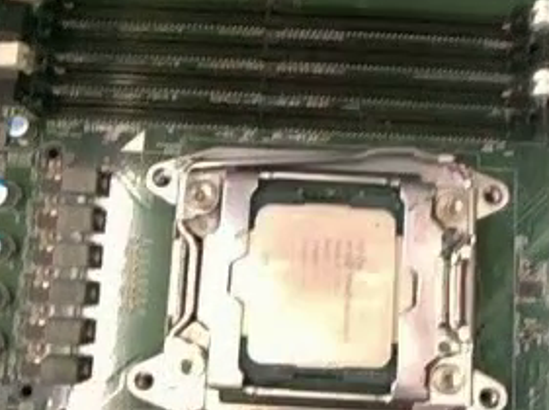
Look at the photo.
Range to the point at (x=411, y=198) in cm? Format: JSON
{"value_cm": 21.4}
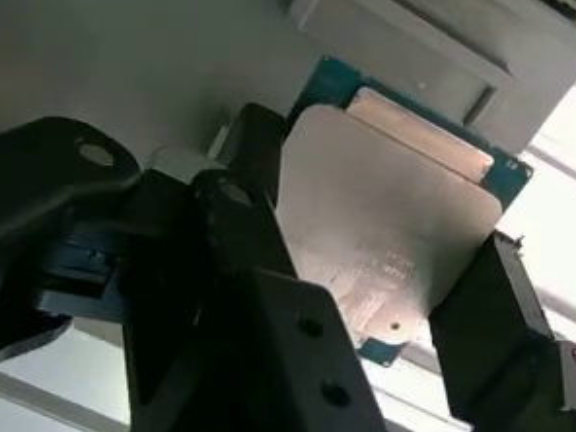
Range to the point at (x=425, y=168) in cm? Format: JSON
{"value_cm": 13.6}
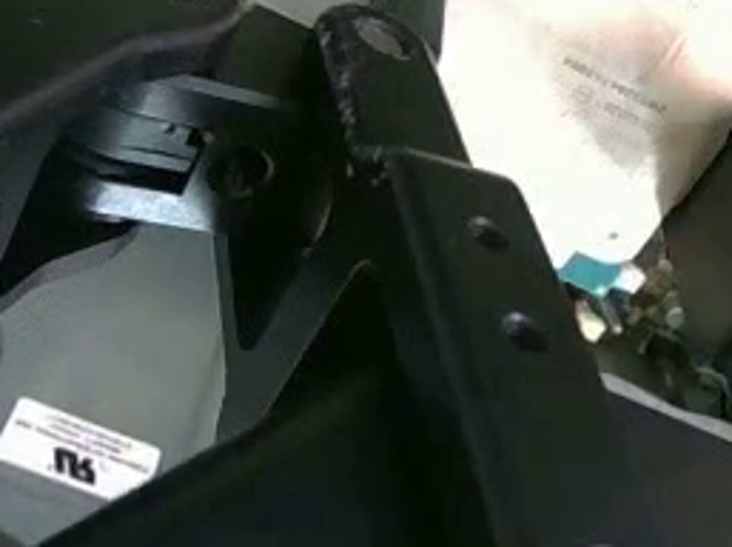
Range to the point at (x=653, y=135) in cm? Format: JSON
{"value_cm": 14.2}
